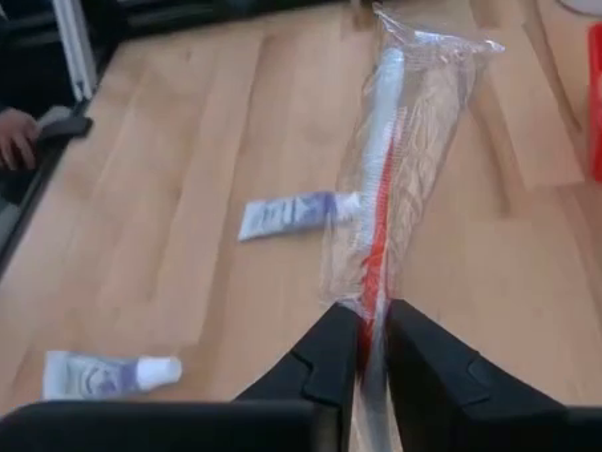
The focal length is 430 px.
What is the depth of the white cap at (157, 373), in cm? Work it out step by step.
Physical size ≈ 2.6 cm
Edges: (136, 373), (181, 373)
Size in the image = 181 - 136 = 45 px
Depth = focal length × physical size / size in the image = 430 × 2.6 / 45 = 24.8 cm
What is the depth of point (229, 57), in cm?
48.1
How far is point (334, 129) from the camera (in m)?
0.383
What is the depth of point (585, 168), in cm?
31.1
